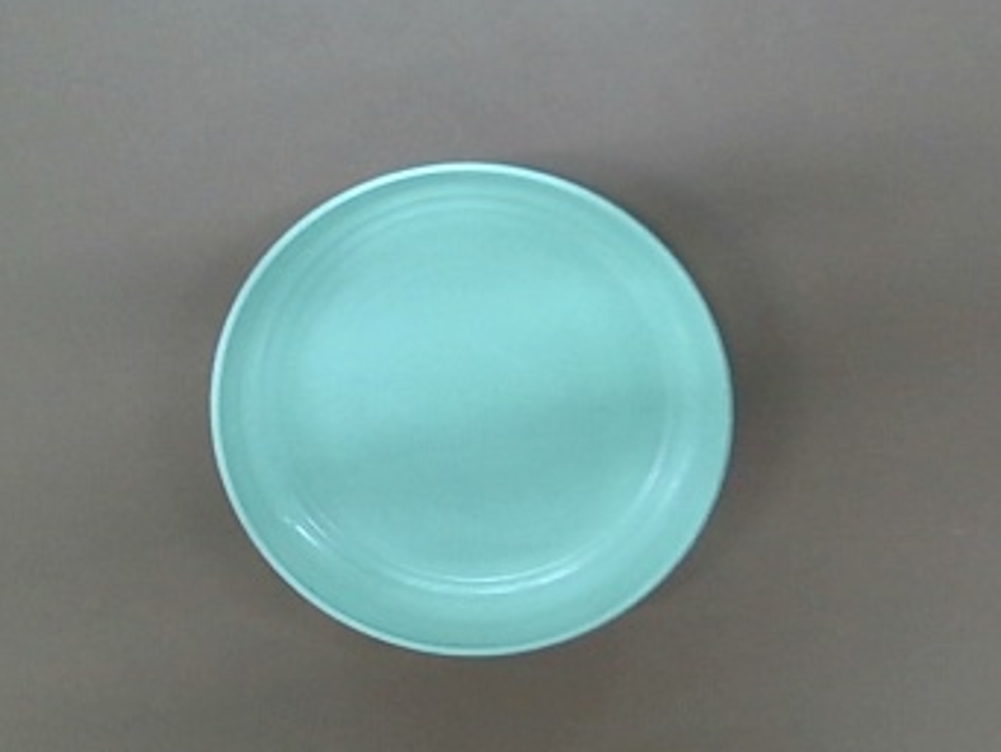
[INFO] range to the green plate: 0.452 m
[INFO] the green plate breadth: 0.197 m
